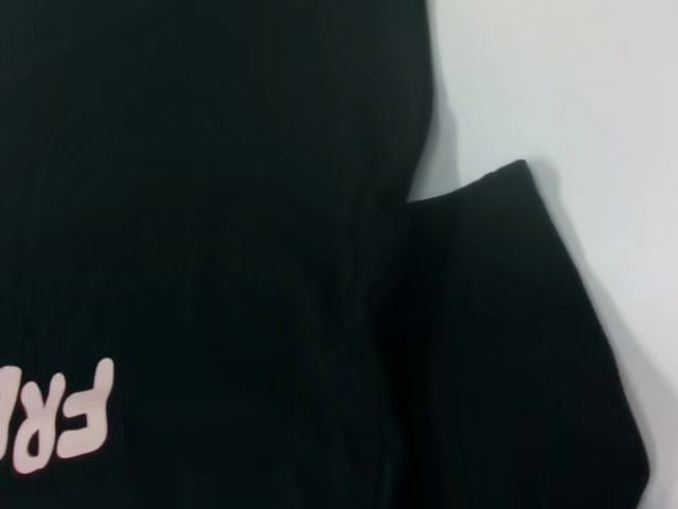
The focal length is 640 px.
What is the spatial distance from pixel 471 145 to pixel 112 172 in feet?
0.72

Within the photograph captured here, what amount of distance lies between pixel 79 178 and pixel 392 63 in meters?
0.21

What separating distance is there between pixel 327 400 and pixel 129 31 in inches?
11.39

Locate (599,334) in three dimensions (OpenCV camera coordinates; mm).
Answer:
(81, 25, 208)

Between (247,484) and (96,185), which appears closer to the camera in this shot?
(247,484)

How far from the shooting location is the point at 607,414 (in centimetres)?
19.9

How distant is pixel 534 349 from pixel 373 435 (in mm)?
65

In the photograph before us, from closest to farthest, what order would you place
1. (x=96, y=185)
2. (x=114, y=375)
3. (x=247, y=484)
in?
(x=247, y=484) → (x=114, y=375) → (x=96, y=185)

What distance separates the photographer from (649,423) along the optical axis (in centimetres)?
19.3

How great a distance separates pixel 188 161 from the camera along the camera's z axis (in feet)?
1.13

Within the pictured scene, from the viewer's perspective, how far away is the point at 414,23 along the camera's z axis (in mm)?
291

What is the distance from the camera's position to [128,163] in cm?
37.0

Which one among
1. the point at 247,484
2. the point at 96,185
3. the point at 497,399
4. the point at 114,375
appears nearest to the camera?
the point at 497,399

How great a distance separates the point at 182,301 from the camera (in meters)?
0.31

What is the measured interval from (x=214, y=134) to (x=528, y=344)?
202 millimetres

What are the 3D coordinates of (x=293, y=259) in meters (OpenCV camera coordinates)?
(-0.023, 0.002, 0.283)

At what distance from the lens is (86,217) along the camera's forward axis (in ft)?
1.23

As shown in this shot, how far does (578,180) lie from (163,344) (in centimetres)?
20.0

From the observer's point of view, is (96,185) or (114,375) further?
(96,185)

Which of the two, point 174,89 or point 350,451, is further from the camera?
point 174,89

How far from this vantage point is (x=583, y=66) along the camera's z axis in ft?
0.80

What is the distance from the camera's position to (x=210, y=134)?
1.119 ft

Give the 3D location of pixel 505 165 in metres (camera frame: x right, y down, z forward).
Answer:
(0.060, -0.034, 0.242)
